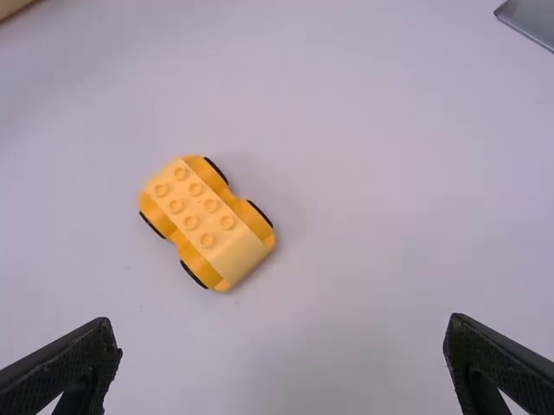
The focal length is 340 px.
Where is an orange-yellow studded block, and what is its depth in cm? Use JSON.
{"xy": [222, 235], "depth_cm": 20.4}
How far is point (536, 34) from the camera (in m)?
0.281
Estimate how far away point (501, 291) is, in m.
0.214
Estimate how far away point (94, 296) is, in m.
0.238
